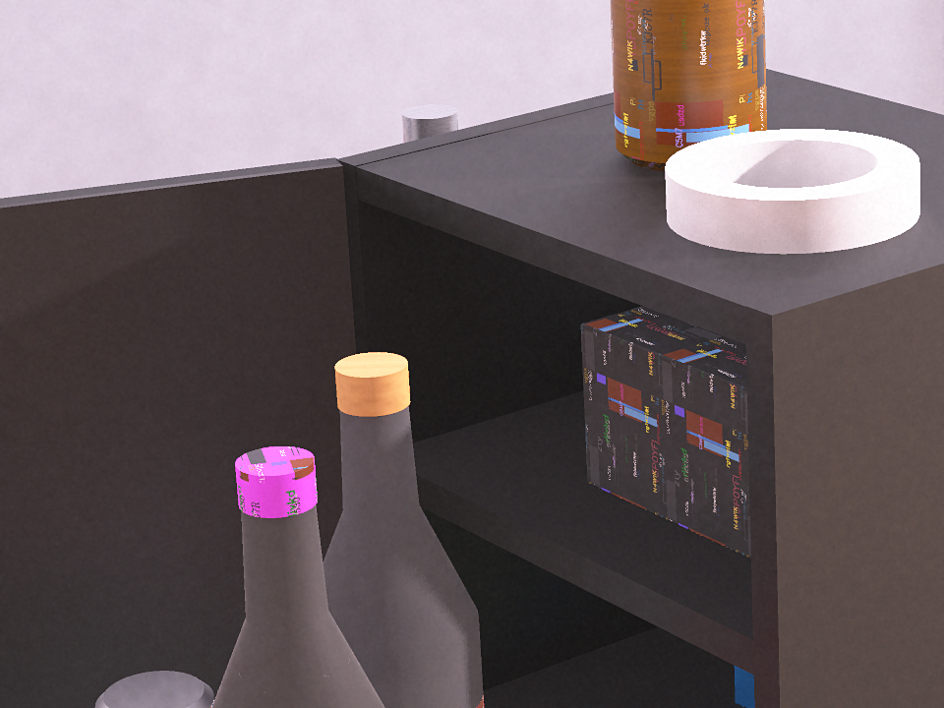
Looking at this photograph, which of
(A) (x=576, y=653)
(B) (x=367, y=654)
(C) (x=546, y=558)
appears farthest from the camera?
(A) (x=576, y=653)

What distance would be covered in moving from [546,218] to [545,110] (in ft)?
0.606

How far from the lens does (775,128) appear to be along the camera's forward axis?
1.459 m

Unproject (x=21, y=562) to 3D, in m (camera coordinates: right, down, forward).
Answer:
(-0.223, 0.103, 1.464)

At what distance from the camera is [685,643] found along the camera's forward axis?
1607 millimetres

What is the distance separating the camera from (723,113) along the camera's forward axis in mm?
1381

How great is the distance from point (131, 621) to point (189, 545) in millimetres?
49

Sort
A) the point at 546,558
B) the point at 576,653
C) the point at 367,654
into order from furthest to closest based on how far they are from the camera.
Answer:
1. the point at 576,653
2. the point at 546,558
3. the point at 367,654

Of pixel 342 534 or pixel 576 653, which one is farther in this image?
pixel 576 653

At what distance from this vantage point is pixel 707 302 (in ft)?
4.036

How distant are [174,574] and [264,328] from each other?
0.135 meters

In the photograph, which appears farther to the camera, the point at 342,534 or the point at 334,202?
the point at 334,202

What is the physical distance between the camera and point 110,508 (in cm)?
146.7

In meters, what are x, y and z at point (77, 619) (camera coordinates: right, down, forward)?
(-0.197, 0.132, 1.481)

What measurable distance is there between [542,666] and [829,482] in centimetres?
38.2

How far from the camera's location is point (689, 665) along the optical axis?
1.582 metres

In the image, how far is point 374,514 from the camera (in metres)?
1.220

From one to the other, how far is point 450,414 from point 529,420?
0.138 feet

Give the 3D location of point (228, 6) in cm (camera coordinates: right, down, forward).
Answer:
(-31.8, -45.4, 387.4)

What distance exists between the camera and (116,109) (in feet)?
12.957

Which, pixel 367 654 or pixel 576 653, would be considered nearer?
pixel 367 654

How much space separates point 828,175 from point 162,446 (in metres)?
0.358

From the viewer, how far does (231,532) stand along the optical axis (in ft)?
4.879
